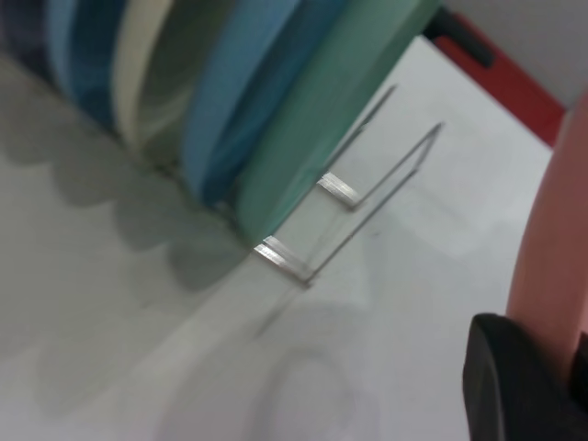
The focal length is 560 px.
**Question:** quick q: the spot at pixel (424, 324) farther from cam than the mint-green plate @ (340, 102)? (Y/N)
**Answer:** Y

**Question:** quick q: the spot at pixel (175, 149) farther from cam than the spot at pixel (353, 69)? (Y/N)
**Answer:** Y

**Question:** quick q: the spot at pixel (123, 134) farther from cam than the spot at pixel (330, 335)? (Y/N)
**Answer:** N

